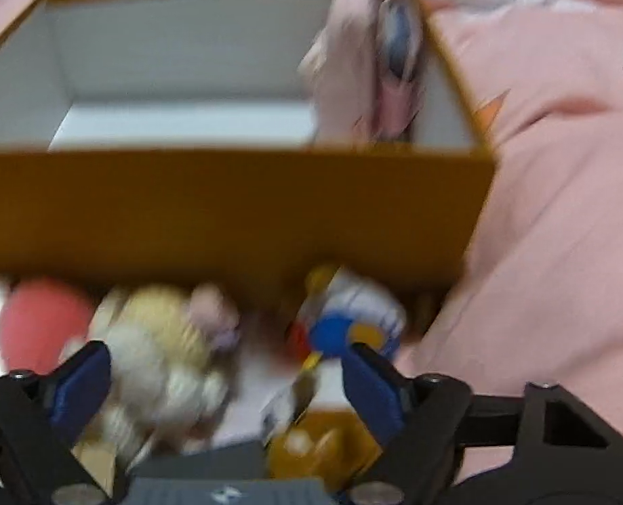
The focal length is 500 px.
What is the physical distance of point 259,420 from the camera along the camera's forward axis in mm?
275

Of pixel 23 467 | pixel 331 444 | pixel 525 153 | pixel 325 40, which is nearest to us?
pixel 23 467

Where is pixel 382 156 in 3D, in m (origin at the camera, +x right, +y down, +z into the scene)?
(0.029, -0.039, 0.204)

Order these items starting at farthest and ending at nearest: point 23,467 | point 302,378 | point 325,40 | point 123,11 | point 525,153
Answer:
point 123,11, point 325,40, point 525,153, point 302,378, point 23,467

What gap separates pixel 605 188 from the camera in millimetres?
206

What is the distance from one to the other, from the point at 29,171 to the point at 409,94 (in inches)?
9.21

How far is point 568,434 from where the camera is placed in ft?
0.238

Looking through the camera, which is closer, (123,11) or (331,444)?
(331,444)

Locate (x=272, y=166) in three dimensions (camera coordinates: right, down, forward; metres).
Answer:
(-0.016, -0.035, 0.207)

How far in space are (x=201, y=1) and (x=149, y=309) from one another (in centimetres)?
24.3

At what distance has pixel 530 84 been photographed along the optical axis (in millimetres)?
333

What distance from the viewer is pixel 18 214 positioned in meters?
0.229

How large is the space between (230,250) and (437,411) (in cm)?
18.0

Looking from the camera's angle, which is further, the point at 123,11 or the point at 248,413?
the point at 123,11

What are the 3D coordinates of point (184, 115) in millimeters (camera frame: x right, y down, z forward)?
(-104, -114, 404)

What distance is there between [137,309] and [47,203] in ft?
0.231

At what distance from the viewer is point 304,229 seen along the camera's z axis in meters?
0.236

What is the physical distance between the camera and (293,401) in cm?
21.0

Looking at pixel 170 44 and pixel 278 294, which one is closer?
pixel 278 294

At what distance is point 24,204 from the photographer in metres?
0.223

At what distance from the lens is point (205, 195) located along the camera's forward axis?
0.220m

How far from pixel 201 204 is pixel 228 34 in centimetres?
21.2

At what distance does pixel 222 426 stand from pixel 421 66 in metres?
0.247
